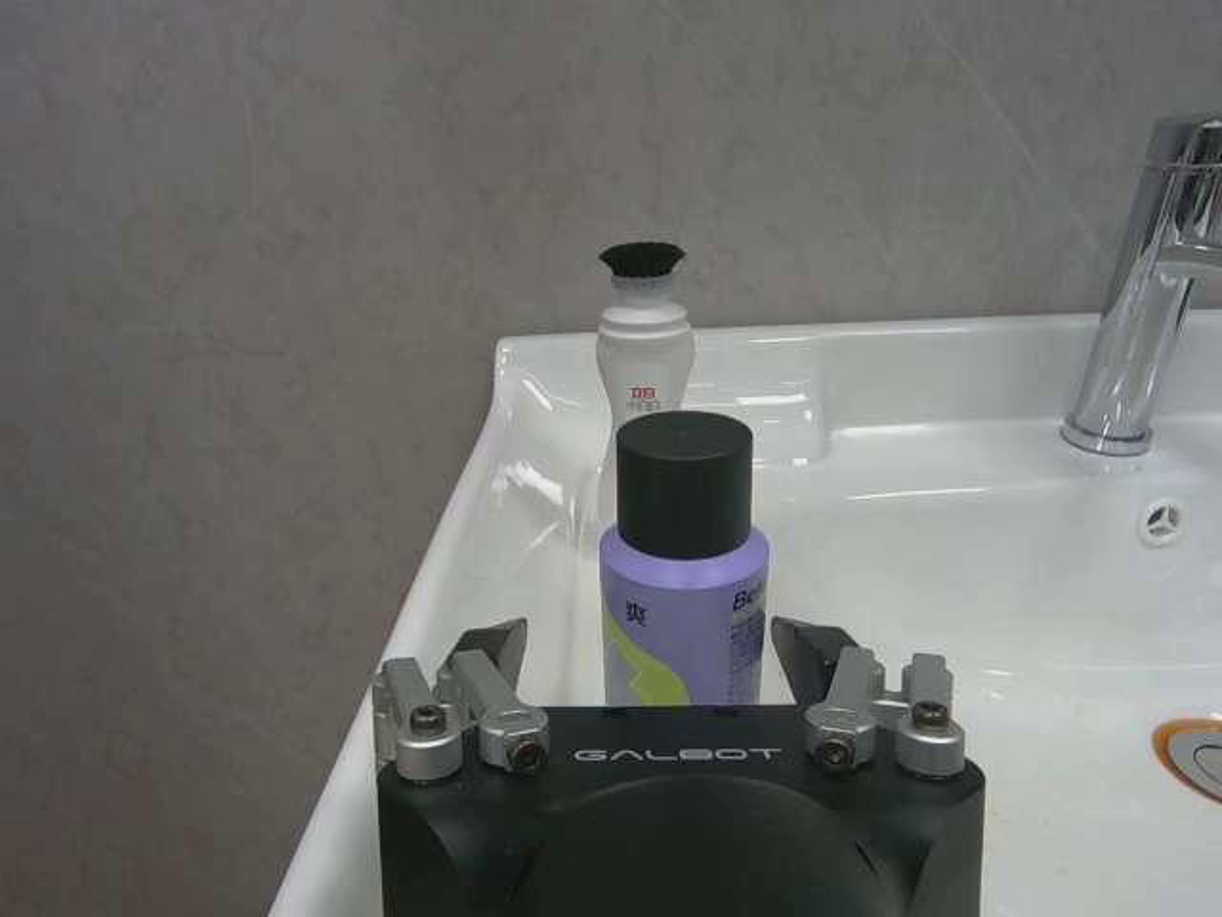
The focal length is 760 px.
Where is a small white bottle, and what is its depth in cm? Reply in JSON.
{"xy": [644, 352], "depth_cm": 31.4}
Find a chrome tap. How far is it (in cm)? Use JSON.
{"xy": [1144, 287], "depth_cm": 42.9}
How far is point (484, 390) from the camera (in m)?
0.537
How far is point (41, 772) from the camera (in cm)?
67.4
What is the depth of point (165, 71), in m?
0.456
